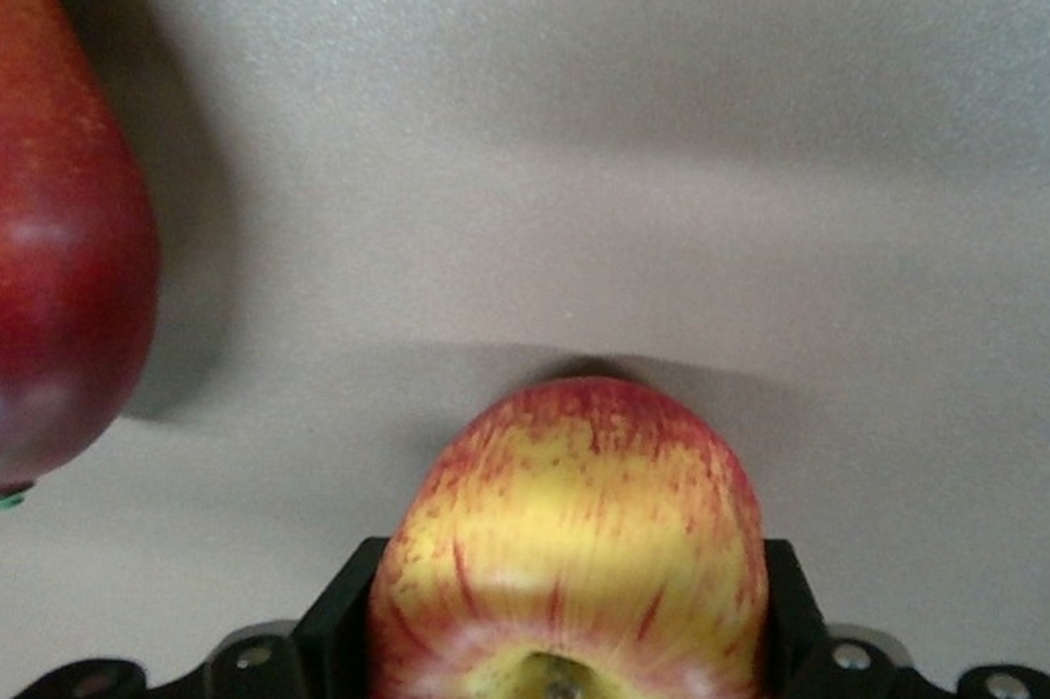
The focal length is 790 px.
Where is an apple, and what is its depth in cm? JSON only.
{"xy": [566, 616], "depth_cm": 11.3}
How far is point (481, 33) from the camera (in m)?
0.146
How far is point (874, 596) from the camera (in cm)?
18.6
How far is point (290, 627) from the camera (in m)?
0.122
